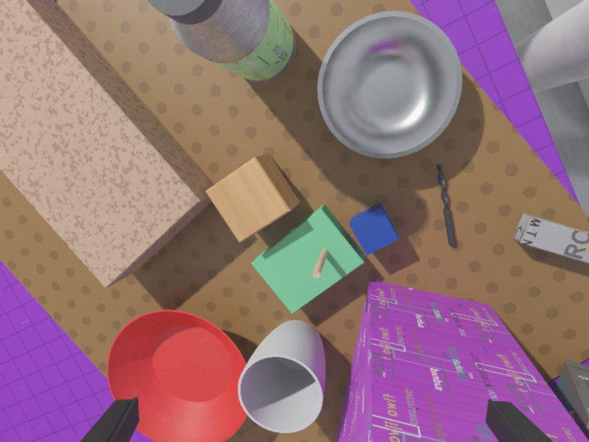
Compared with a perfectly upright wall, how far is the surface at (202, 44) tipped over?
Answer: Approximately 21 degrees
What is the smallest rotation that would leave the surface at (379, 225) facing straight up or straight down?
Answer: Approximately 0 degrees
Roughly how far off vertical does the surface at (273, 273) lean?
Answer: Approximately 90 degrees
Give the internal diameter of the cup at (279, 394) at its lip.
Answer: Approximately 5 cm
